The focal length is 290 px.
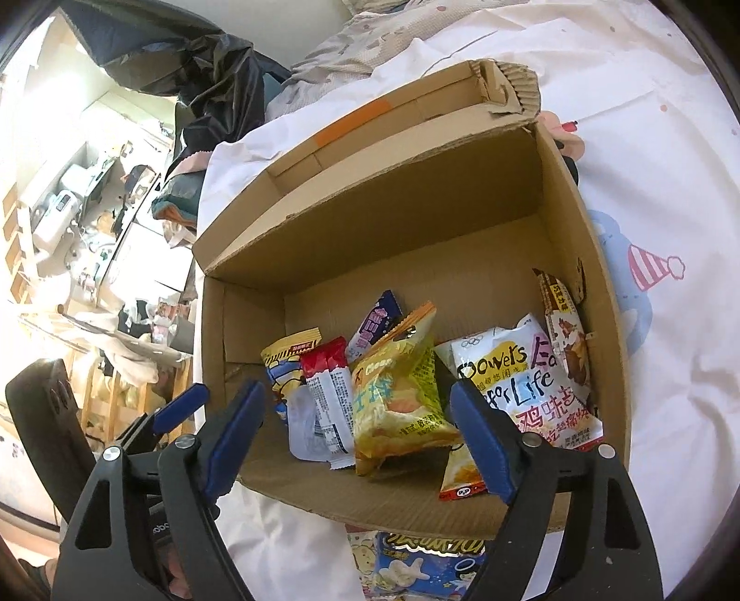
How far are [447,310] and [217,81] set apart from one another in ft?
3.000

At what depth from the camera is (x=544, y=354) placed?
0.134 m

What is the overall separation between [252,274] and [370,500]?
20.9 centimetres

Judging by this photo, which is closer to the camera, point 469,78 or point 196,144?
point 469,78

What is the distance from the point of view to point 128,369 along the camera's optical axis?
1.044 m

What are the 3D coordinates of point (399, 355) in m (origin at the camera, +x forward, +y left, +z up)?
(0.162, -0.017, -0.031)

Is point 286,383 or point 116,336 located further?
point 116,336

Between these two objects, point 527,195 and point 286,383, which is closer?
point 527,195

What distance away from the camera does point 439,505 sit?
122mm

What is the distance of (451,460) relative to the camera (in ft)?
0.444

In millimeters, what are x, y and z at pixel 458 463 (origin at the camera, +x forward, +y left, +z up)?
(133, -49, -88)

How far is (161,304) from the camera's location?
6.194ft

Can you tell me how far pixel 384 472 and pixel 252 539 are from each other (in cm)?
23.9

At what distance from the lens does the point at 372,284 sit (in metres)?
0.255

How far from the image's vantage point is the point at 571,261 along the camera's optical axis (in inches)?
5.07

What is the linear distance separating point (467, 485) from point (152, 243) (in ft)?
9.565

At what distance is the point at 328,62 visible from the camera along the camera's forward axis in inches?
25.82
